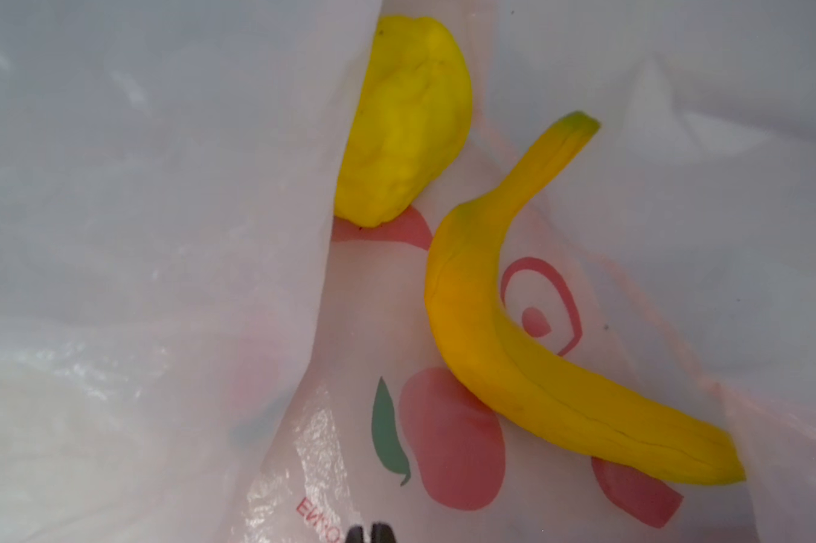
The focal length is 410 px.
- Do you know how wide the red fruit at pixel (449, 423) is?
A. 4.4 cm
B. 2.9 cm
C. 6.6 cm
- A. 4.4 cm
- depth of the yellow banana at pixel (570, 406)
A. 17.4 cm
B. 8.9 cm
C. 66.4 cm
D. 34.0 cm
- A. 17.4 cm
